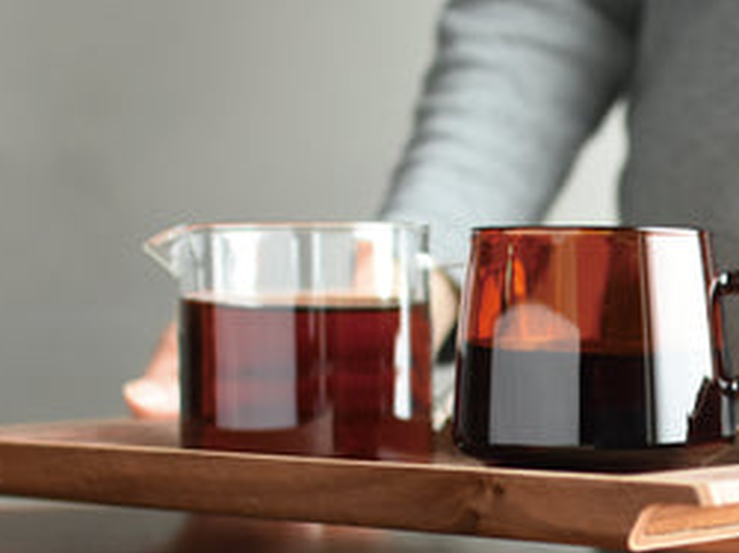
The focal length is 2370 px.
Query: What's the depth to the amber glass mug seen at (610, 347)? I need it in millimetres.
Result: 747
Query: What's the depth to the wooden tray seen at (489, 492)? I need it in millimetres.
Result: 705
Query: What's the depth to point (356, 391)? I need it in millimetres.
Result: 820
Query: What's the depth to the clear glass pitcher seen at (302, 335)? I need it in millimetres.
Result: 816
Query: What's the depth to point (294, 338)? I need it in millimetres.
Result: 816
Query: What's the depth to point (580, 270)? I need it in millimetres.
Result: 750
